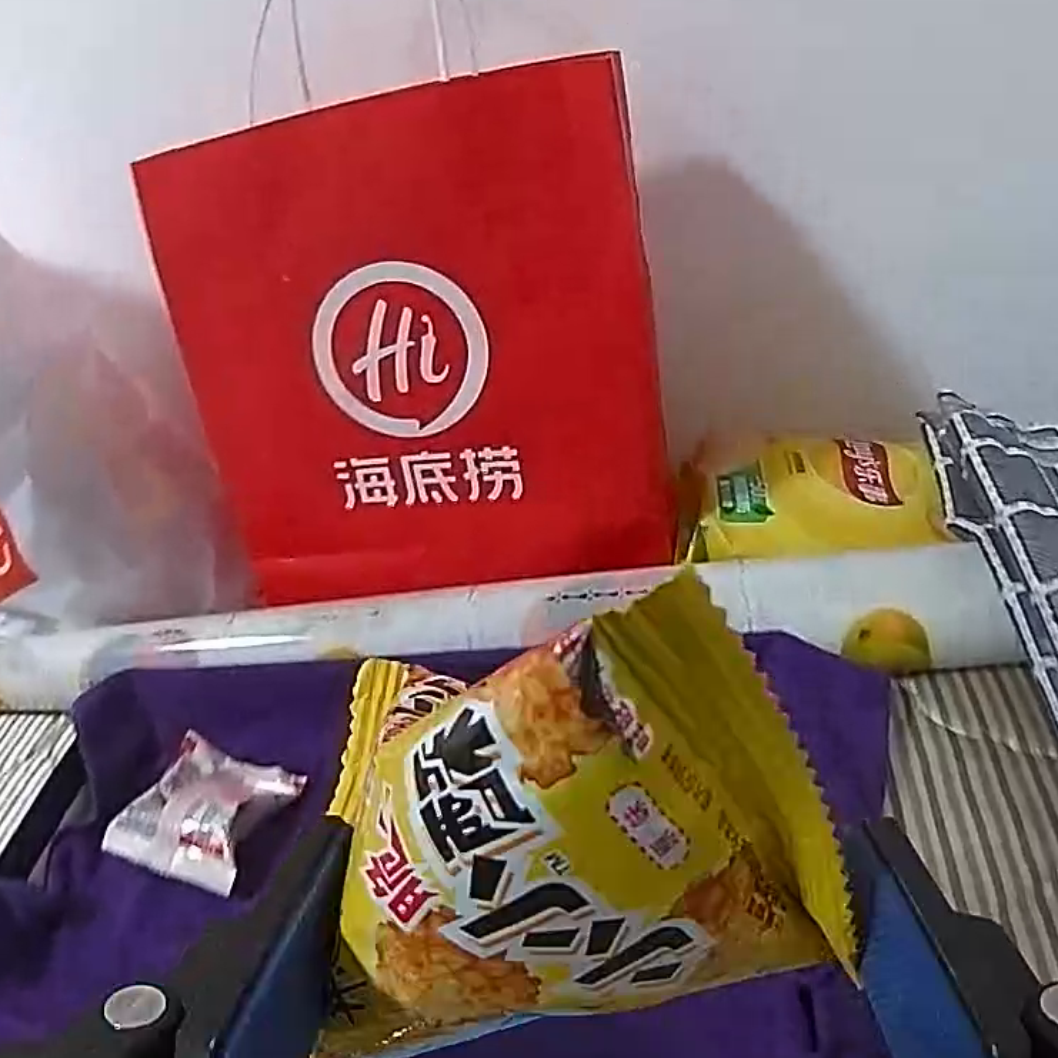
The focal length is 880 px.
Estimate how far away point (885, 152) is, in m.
0.430
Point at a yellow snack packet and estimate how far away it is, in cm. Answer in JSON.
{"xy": [603, 827], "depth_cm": 8.8}
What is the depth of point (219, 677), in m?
0.391
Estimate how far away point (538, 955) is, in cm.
9.1
